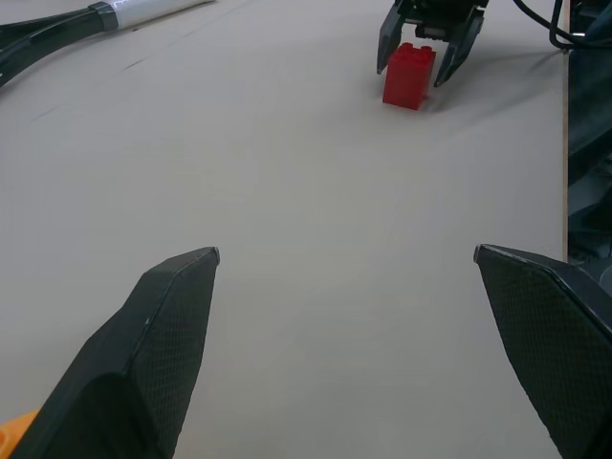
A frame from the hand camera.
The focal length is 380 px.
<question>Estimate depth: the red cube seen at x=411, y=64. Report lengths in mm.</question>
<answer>Close to 285mm.</answer>
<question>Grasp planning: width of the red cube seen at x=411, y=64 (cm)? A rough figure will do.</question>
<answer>Around 3cm across.</answer>
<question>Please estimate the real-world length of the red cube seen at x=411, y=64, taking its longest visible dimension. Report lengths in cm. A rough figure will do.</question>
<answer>I'd guess 5cm.</answer>
